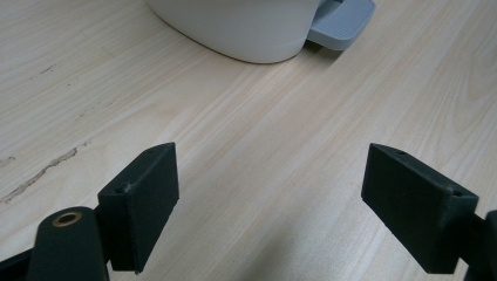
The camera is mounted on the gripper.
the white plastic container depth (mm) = 188
